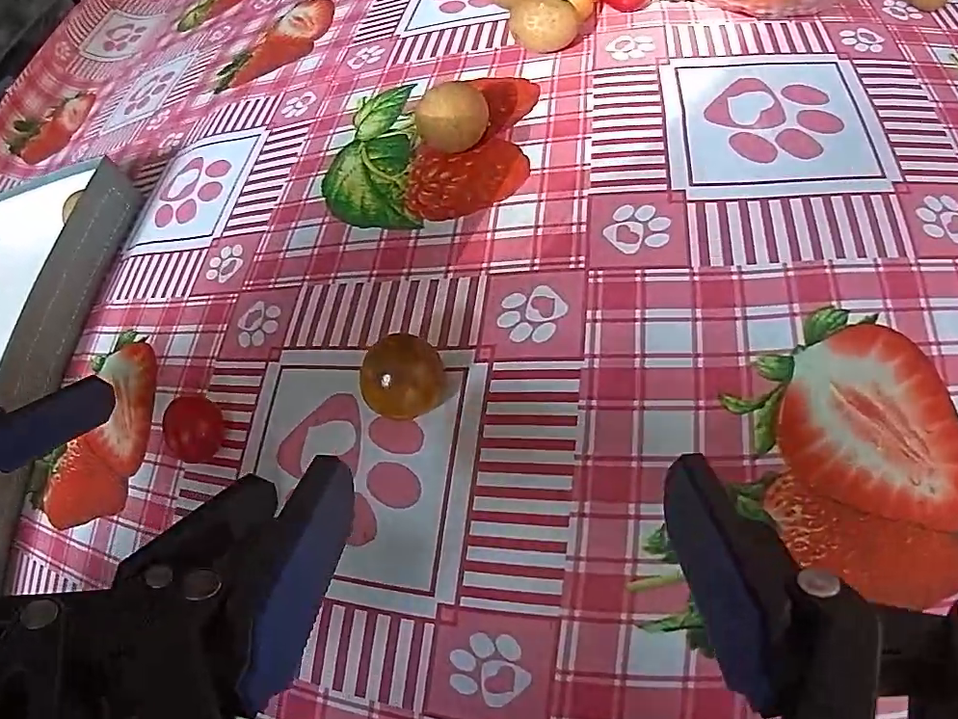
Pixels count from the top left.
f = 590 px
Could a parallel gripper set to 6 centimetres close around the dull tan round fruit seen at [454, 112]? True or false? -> True.
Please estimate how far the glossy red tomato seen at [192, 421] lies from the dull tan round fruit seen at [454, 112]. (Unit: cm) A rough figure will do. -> They're about 13 centimetres apart.
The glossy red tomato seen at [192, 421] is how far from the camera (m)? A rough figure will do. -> Estimated at 0.16 metres.
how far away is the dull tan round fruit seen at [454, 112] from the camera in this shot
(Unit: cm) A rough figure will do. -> It's 19 centimetres away.
